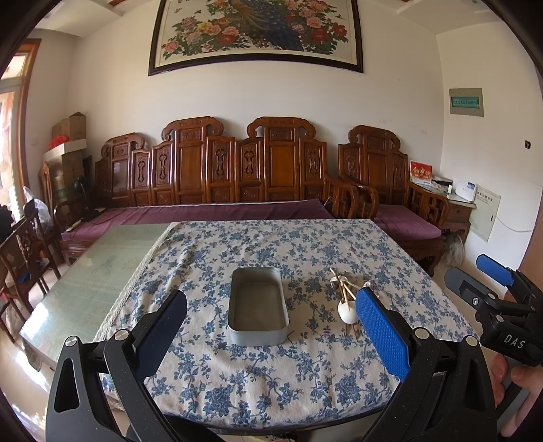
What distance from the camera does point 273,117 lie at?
4.677 feet

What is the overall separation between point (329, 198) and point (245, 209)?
1.987 feet

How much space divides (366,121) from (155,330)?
1.907m

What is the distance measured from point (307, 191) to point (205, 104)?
1.082 meters

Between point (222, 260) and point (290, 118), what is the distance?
126.5 cm

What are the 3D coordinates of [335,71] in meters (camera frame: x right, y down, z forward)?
(0.529, -1.316, 1.285)

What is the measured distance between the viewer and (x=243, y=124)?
4.819 feet

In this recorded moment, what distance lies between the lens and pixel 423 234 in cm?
109.3

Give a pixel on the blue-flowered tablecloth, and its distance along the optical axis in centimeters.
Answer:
(272, 374), 32.6 centimeters

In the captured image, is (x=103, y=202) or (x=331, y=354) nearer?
(x=331, y=354)

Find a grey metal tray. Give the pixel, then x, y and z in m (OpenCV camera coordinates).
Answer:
[258, 304], at (-0.031, 0.181, 0.495)

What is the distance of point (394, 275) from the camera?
58.8cm

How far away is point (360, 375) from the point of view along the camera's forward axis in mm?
308

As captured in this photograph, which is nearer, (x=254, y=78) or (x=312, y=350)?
(x=312, y=350)

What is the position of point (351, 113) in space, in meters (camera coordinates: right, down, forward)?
(0.670, -0.979, 1.443)

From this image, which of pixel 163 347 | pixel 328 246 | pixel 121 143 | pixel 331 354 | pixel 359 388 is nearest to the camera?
pixel 163 347

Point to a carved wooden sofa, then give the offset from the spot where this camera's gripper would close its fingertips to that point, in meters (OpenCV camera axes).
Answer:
[238, 177], offset (-0.250, -0.443, 1.400)

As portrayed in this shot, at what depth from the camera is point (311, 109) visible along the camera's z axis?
56.55 inches

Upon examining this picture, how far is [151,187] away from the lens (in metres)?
1.504

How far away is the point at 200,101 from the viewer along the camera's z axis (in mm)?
1364

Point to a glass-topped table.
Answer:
[92, 272]
